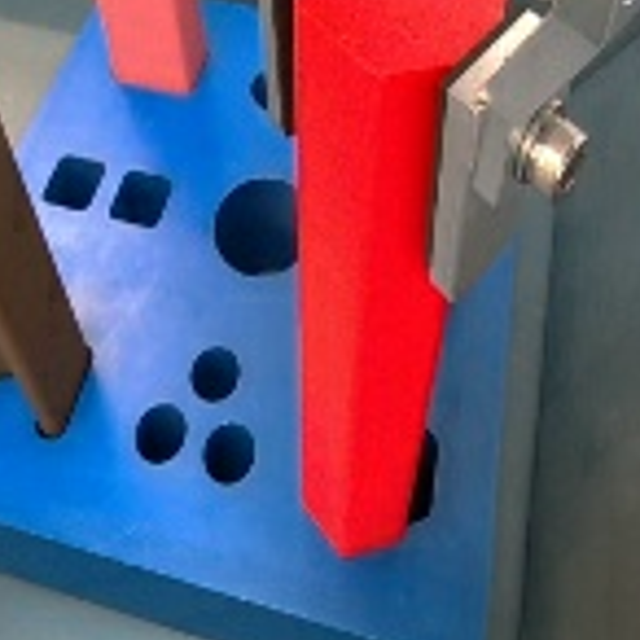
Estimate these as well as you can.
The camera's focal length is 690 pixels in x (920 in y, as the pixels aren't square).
[request] Looking from the camera, how much further away is the point at <554, 633> than the point at <326, 370>? Measure in millimeters. No need to be exact.
[reply] 79 millimetres
[request] Ranking the point at <208, 260> and the point at <620, 160> by distance from the camera, which comes out farther?
[reply] the point at <620, 160>
[request] Of the point at <374, 85> and the point at <146, 348>, which is a longer way from the camera?
[reply] the point at <146, 348>
[request] From the camera, how far is the point at <98, 260>? Measure in millimeters. No need to be exact.
[reply] 291 millimetres
